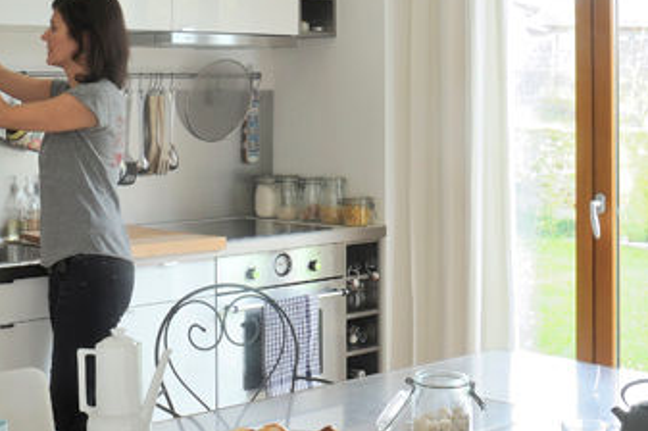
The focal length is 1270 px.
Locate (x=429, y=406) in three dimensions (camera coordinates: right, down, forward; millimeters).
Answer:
(176, 322, 2160)

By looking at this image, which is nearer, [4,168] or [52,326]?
[52,326]

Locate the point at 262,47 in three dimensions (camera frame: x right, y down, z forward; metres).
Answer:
(-0.23, -0.63, 4.77)

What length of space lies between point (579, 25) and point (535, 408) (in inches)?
80.0

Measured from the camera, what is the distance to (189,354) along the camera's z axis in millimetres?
3996

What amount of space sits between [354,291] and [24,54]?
1423 millimetres

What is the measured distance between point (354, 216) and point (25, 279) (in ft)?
4.76

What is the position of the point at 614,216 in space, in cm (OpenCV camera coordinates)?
(96, 0, 431)

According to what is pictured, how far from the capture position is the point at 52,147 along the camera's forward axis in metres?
3.35

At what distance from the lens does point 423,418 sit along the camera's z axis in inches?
84.9

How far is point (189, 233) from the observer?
4.24 meters

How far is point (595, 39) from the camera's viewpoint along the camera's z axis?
429 cm

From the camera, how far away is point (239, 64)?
4819 mm

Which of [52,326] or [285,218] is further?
[285,218]

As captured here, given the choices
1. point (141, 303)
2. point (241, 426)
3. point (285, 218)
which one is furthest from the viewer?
point (285, 218)

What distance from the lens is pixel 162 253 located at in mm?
3834

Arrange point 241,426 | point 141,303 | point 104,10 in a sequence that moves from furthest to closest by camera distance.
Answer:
point 141,303 → point 104,10 → point 241,426

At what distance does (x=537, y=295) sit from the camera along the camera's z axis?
448 cm

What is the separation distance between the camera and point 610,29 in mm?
4258

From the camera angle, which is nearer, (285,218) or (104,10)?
(104,10)

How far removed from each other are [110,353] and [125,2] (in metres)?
2.24

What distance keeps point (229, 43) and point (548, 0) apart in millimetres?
1110

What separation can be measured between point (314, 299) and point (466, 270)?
53cm
